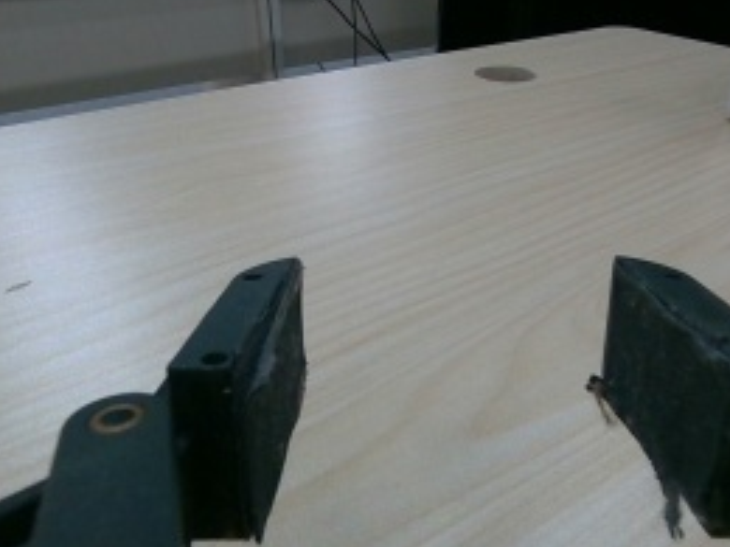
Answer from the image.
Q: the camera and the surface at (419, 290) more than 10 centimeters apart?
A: yes
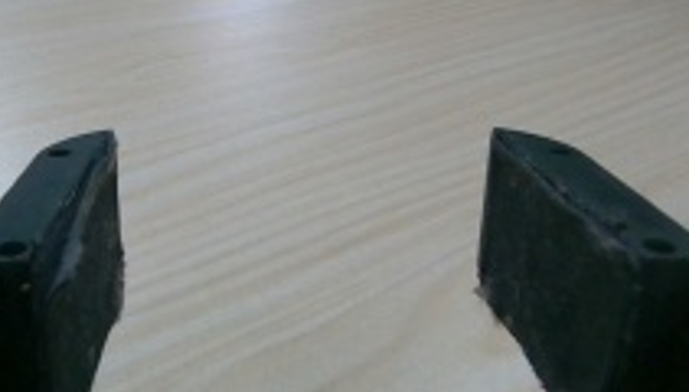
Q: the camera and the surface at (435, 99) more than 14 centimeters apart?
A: yes
